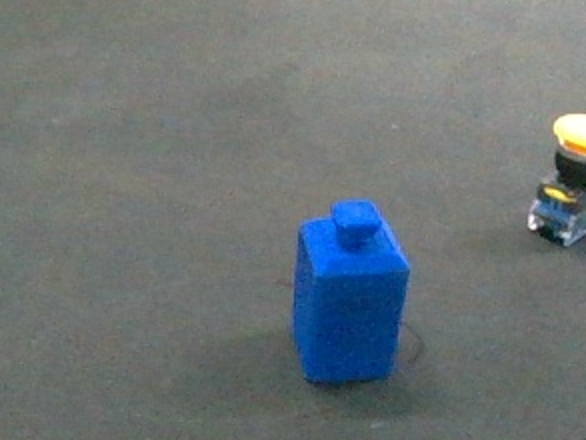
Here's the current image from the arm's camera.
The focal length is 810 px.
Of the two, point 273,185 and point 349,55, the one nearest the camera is point 273,185.
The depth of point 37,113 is 68.0 centimetres.
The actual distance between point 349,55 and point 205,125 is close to 23.1 centimetres.
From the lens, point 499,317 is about 47.1 centimetres away.
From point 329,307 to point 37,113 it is 40.1 centimetres.
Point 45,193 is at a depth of 56.4 centimetres.
